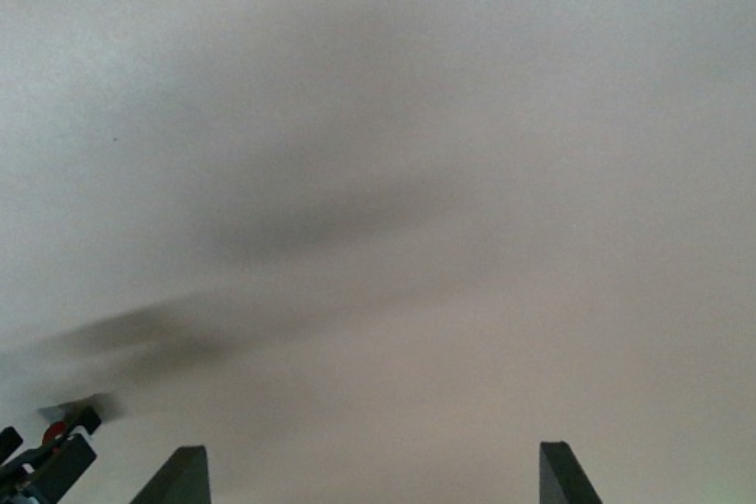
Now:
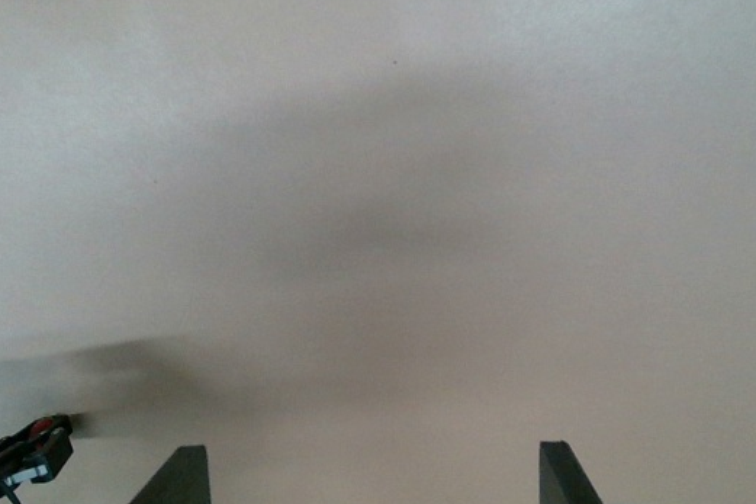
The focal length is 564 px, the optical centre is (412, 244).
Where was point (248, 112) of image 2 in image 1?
[211, 33]
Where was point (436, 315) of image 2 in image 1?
[473, 246]
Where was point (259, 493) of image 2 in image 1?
[301, 463]
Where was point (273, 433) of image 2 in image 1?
[306, 401]
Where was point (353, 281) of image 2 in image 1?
[372, 221]
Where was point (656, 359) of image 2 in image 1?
[731, 257]
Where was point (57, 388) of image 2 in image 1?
[56, 390]
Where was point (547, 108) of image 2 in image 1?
out of view
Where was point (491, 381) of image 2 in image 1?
[544, 309]
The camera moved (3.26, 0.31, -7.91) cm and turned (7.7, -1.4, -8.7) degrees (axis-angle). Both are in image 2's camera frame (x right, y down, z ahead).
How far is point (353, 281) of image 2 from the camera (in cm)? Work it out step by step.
Same point in image 1: (372, 221)
Lens distortion: small
Corrected for the turn = (372, 221) rotated by (-7.7, 1.4, 8.7) degrees = (384, 292)
Shift in x = 384 - 353 = 31 px
Pixels from centre = 384 - 412 = -28 px
Depth = (focal length * move right - pixels from centre * move ahead) / shift = (564 * 3.26 - (-28) * (-7.91)) / 31 = (1838.64 - 221.48) / 31 = 1617.16 / 31 = 52.2 cm
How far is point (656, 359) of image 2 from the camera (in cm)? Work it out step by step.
Same point in image 1: (731, 257)
Lens distortion: small
Corrected for the turn = (731, 257) rotated by (-7.7, 1.4, 8.7) degrees = (744, 385)
Shift in x = 744 - 656 = 88 px
Pixels from centre = 744 - 412 = 332 px
Depth = (focal length * move right - pixels from centre * move ahead) / shift = (564 * 3.26 - 332 * (-7.91)) / 88 = (1838.64 - (-2626.12)) / 88 = 4464.76 / 88 = 50.7 cm
